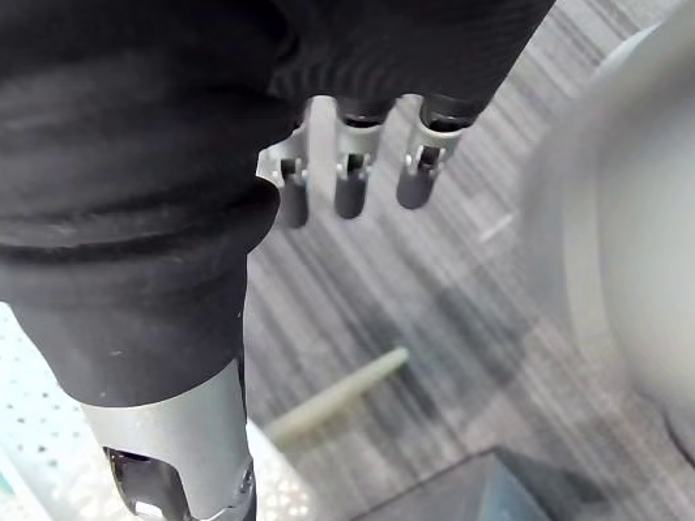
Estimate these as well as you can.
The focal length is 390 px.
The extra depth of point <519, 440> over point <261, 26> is 512mm.
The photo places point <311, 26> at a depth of 60mm.
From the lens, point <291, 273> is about 729mm away.
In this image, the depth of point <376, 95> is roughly 93mm.
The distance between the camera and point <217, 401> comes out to 74mm.
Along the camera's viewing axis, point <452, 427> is 605mm out.
